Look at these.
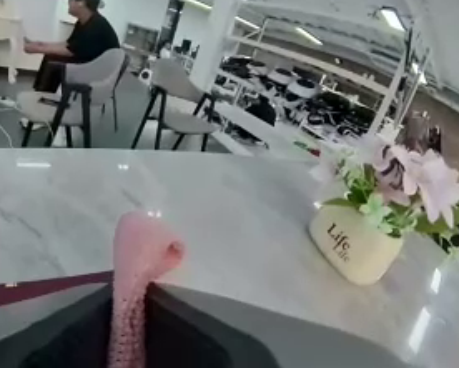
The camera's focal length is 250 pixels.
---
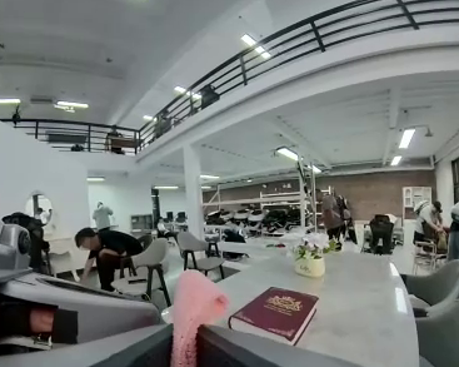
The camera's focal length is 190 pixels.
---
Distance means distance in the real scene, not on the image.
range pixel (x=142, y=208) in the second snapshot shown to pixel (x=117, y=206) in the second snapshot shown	77.8 centimetres
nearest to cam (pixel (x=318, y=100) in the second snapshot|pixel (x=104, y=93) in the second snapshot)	pixel (x=318, y=100) in the second snapshot
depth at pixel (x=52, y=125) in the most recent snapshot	374.2 centimetres
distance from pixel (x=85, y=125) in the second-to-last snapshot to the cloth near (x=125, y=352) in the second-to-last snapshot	121.5 centimetres
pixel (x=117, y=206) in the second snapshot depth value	470.6 centimetres
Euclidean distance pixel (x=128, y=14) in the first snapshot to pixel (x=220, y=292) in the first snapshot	532.7 centimetres
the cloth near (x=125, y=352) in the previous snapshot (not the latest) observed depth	8.3 centimetres
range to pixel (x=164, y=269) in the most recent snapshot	137.1 centimetres
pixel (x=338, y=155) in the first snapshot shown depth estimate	35.6 centimetres
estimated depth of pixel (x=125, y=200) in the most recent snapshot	493.1 centimetres
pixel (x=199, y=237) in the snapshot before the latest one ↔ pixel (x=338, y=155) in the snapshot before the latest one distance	21.8 centimetres
